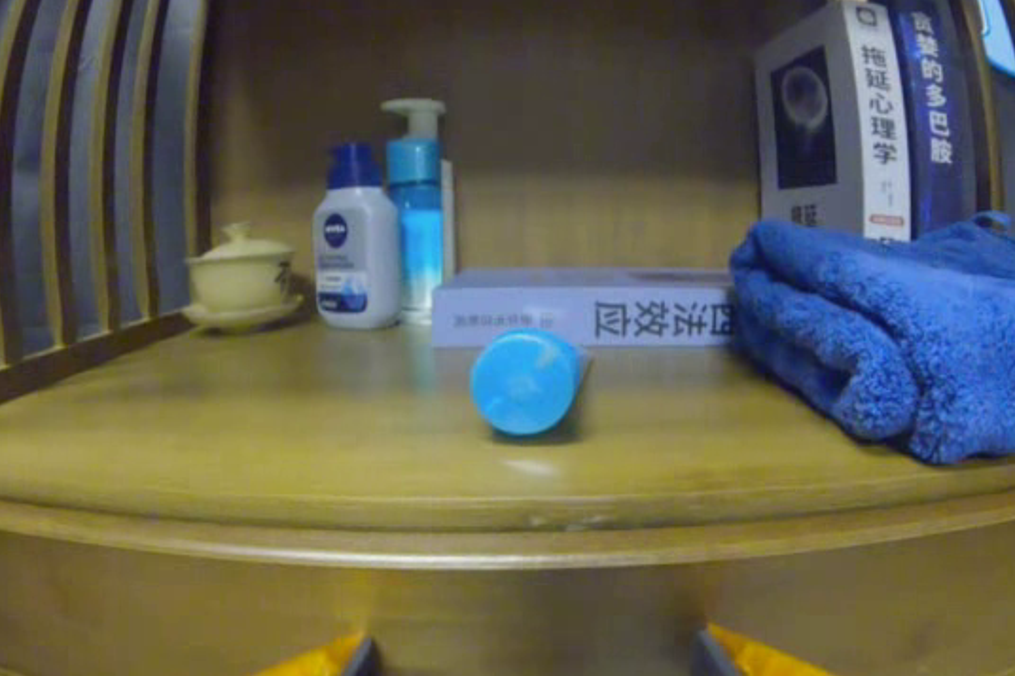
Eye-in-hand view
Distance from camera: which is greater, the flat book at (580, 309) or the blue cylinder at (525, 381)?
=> the flat book
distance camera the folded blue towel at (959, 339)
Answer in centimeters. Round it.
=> 14 cm
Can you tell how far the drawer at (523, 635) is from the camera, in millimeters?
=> 140 mm
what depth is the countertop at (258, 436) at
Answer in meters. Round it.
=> 0.19 m
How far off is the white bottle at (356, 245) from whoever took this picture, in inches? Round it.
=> 15 in
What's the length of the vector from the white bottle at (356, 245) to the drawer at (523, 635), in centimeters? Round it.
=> 32 cm
